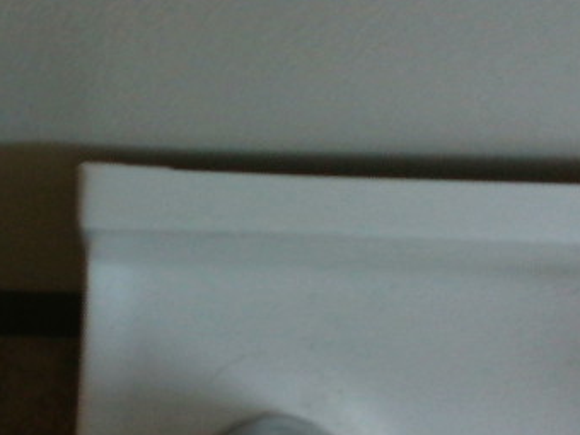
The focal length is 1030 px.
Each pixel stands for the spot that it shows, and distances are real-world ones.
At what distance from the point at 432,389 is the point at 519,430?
1.25 inches

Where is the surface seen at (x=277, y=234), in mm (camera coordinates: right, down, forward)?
(-4, 5, 297)

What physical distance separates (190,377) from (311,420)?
4.2cm

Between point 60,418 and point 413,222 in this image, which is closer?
point 413,222

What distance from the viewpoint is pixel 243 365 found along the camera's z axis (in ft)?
1.11

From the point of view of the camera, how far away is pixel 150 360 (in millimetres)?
334

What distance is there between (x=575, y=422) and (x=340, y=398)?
0.08 metres

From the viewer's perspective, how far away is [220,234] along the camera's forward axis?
0.30 meters

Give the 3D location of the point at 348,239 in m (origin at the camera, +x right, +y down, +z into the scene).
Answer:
(0.017, 0.006, 0.304)

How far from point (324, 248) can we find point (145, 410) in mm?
80

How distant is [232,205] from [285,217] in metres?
0.01

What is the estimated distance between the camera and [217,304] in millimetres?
337

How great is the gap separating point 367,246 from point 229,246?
42mm

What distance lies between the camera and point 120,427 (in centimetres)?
33.1

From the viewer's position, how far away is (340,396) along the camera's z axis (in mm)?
342

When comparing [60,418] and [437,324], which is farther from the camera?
[60,418]

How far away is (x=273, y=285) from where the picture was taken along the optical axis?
1.116 feet

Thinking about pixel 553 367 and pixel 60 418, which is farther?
pixel 60 418

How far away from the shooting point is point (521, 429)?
1.144ft

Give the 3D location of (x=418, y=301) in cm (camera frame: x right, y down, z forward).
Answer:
(4.2, 2.8, 34.6)

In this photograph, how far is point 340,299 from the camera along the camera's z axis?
0.34 meters
